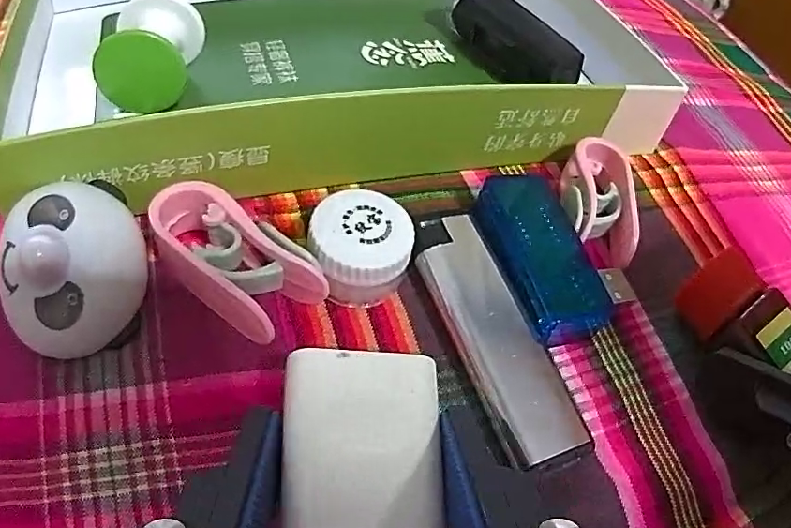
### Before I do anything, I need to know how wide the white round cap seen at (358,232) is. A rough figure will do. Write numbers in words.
One inch.

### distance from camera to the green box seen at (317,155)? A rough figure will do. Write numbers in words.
Six inches.

